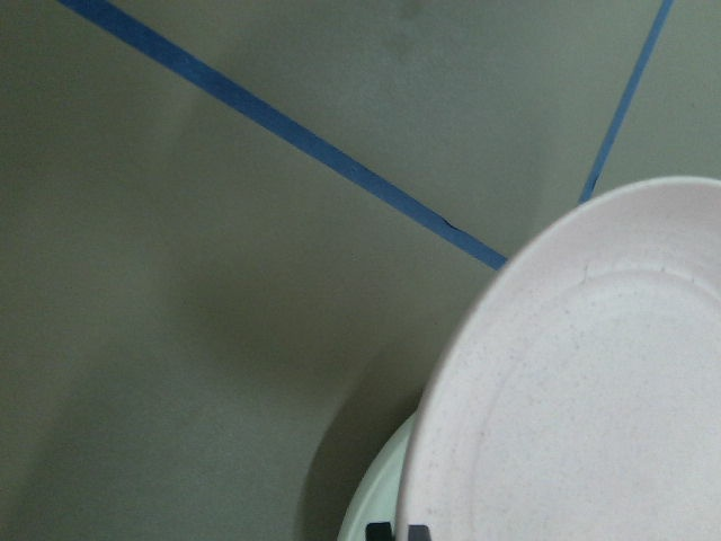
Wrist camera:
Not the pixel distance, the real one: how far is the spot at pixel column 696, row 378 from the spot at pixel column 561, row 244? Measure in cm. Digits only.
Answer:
8.8
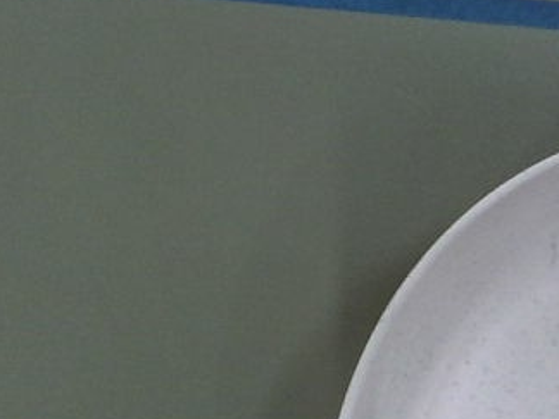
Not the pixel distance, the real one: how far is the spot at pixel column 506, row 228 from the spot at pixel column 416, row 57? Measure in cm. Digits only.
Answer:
6.2
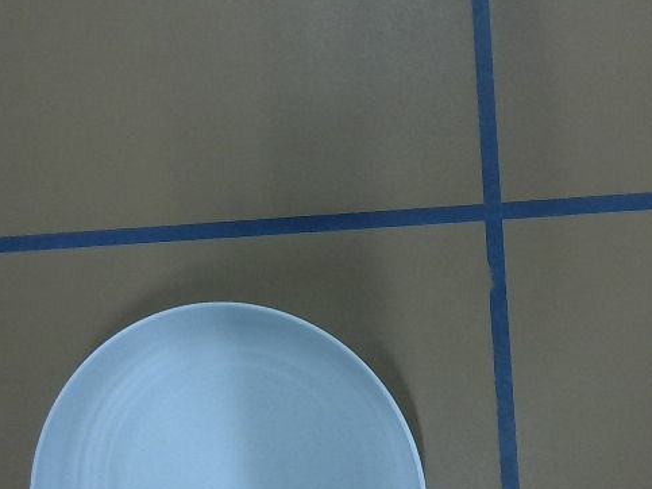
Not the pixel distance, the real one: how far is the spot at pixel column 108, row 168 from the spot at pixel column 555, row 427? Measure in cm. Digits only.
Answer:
31.2
